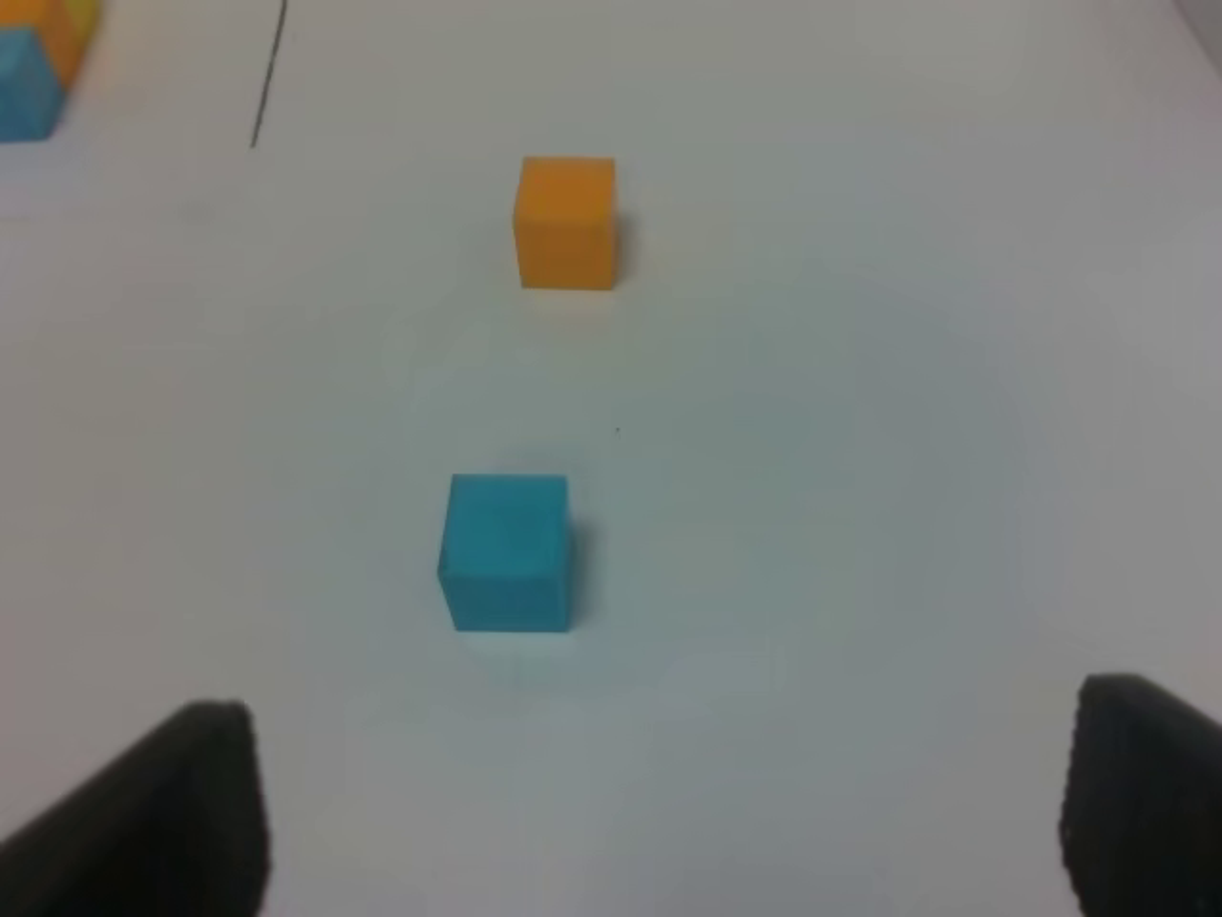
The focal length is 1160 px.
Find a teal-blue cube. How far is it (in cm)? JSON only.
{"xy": [506, 551], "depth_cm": 37.5}
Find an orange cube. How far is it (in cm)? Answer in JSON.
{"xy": [568, 224], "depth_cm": 47.5}
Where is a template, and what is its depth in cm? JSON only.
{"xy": [39, 65], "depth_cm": 57.8}
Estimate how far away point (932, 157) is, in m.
0.557
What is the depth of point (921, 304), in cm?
49.8
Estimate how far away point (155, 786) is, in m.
0.100
